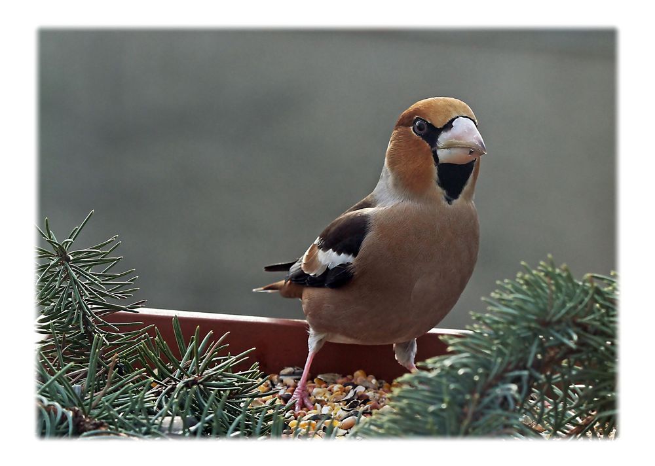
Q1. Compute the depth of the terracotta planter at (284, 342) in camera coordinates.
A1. 529 millimetres.

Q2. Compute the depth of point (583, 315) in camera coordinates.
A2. 321 millimetres.

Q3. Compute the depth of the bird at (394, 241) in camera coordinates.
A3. 465 millimetres.

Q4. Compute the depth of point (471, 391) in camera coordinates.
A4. 311 millimetres.

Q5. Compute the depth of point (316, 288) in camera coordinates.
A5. 516 millimetres.

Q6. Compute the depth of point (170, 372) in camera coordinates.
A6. 378 millimetres.

